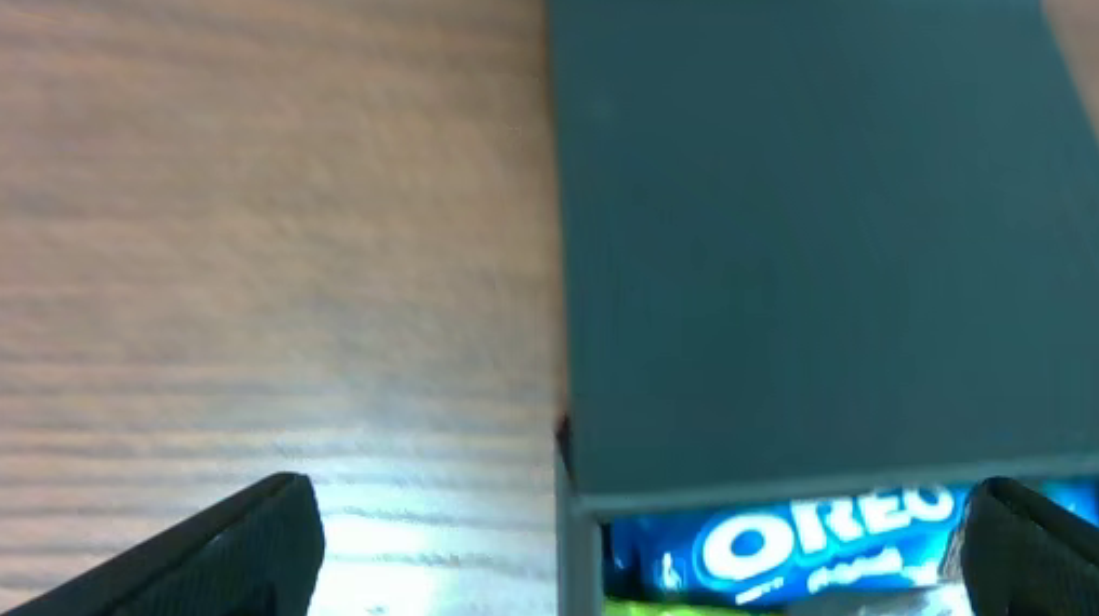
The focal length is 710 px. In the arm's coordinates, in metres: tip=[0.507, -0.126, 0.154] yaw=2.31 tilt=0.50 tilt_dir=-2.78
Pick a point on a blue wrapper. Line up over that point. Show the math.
Blue wrapper: pixel (753, 556)
Spot straight below the gripper: (564, 396)
Offset right in the picture ≈ 0.066 m
Offset up in the picture ≈ -0.059 m
Picture right, in the arm's axes = (cos(yaw), sin(yaw)) = (cos(2.31), sin(2.31)) = (-0.674, 0.739)
Picture up, in the arm's axes = (-sin(yaw), cos(yaw)) = (-0.739, -0.674)
Move = offset right * picture right + offset up * picture up = 0.066 * (-0.674, 0.739) + (-0.059) * (-0.739, -0.674) = (-0.001, 0.089) m
New position = tip + move = (0.507, -0.126) + (-0.001, 0.089) = (0.506, -0.037) m
Length of the move = sqrt((-0.001)^2 + 0.089^2) = 0.089 m
Lined up already (within 0.02 m)? 0.089 >= 0.02, so no
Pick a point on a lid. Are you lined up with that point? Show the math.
Lid: pixel (870, 305)
Spot straight below the gripper: (564, 396)
Offset right in the picture ≈ 0.092 m
Offset up in the picture ≈ 0.023 m
Picture right, in the arm's axes = (cos(yaw), sin(yaw)) = (cos(2.31), sin(2.31)) = (-0.674, 0.739)
Picture up, in the arm's axes = (-sin(yaw), cos(yaw)) = (-0.739, -0.674)
Move = offset right * picture right + offset up * picture up = 0.092 * (-0.674, 0.739) + 0.023 * (-0.739, -0.674) = (-0.079, 0.052) m
New position = tip + move = (0.507, -0.126) + (-0.079, 0.052) = (0.428, -0.074) m
Length of the move = sqrt((-0.079)^2 + 0.052^2) = 0.095 m
Lined up (within 0.02 m)? 0.095 >= 0.02, so no
